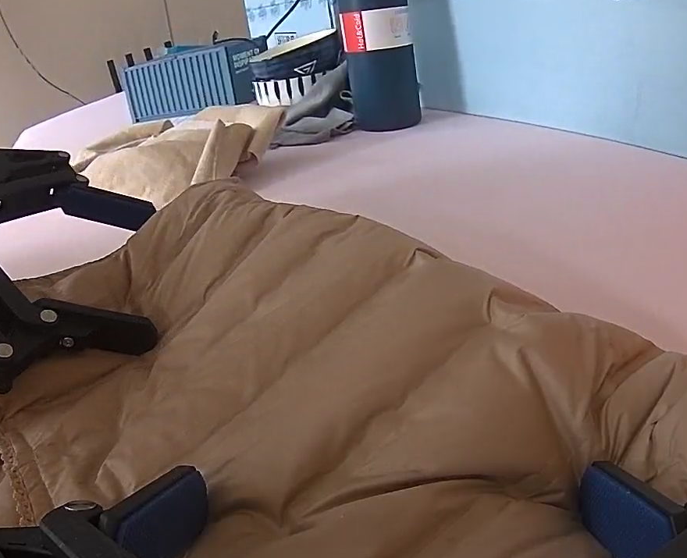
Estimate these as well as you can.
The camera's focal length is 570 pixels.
<question>Please report the distance between the lens and the spot at pixel column 177, row 151.</question>
<answer>460 mm</answer>
<question>Please report the distance between the lens and the spot at pixel column 393, row 83.</question>
<answer>547 mm</answer>
<question>Please report the distance between the lens and the spot at pixel column 116, row 139.</question>
<answer>600 mm</answer>
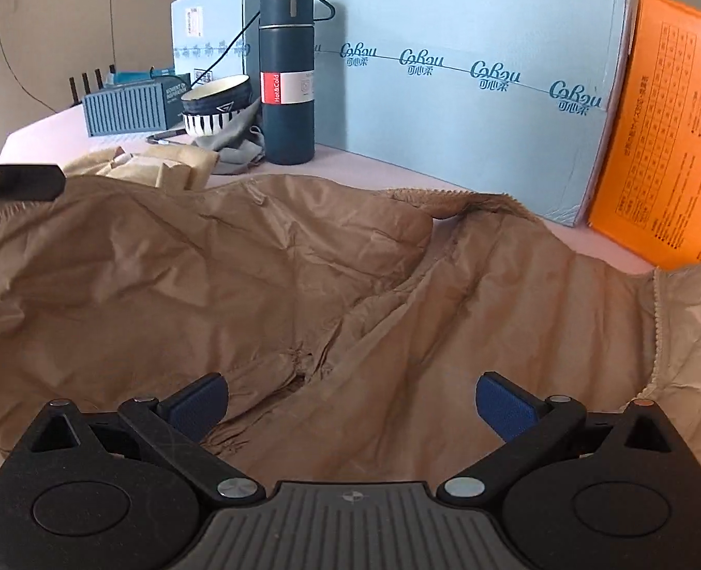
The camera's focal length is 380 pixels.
<question>Please report the distance between the lens and the spot at pixel column 373, row 22.</question>
<answer>387 mm</answer>
<question>Please report the distance between the lens and the spot at pixel column 632, row 30.</question>
<answer>243 mm</answer>
<question>Please report the distance between the lens and the spot at pixel column 494, row 465.</question>
<answer>62 mm</answer>
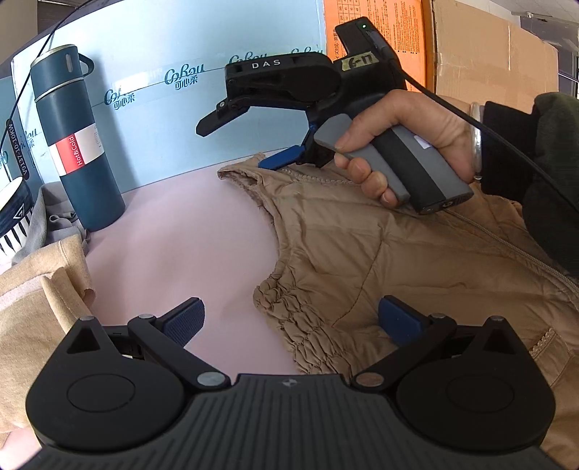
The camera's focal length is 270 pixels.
<question>Please report the distance between the lens and the spot at pixel column 245, row 206.</question>
<answer>275 mm</answer>
<question>Please report the distance between the lens and the spot at pixel column 191, row 375.</question>
<answer>61 mm</answer>
<question>Please report the distance between the lens and the spot at pixel column 468, row 145.</question>
<answer>145 mm</answer>
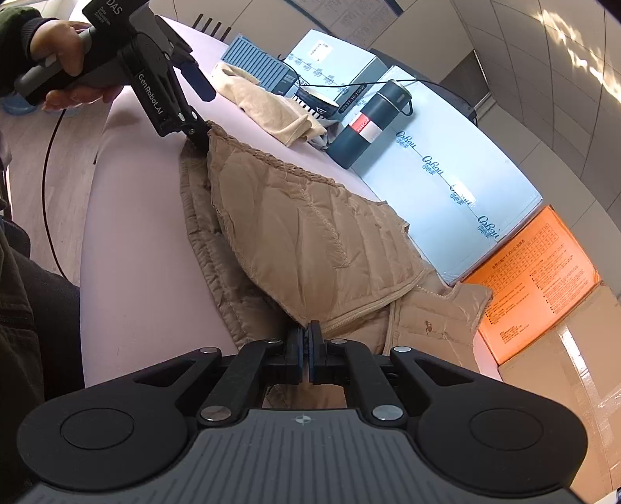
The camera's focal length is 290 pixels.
<question>Please report the distance between the lens and the spot at pixel column 383, row 44.</question>
<answer>2450 mm</answer>
<question>Please report the distance between the lens and the spot at pixel column 487, row 175.</question>
<answer>498 mm</answer>
<question>Please report the distance between the lens and the spot at pixel column 138, row 50.</question>
<answer>137 mm</answer>
